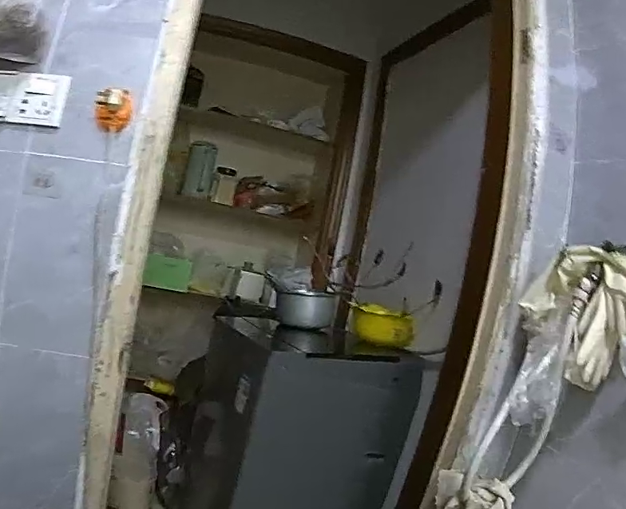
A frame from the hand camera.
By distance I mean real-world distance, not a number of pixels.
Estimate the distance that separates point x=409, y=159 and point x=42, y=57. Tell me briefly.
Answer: roughly 53.1 inches
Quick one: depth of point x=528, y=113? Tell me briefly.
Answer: Somewhere near 37.9 inches.
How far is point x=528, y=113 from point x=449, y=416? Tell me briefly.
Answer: They're about 26.1 inches apart.
